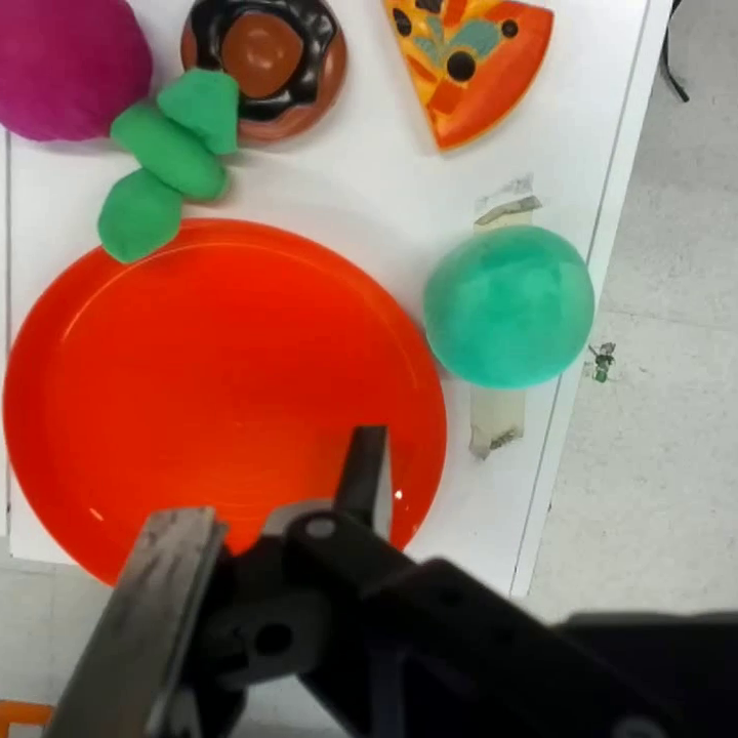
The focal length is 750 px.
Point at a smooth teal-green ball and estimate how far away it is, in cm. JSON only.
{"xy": [509, 290], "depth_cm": 27.4}
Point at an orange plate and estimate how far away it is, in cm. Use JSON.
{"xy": [209, 357], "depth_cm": 32.9}
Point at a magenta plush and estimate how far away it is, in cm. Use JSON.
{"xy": [58, 57], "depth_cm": 25.2}
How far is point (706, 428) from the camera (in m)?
1.288
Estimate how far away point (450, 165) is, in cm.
31.2
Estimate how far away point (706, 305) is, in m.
1.215
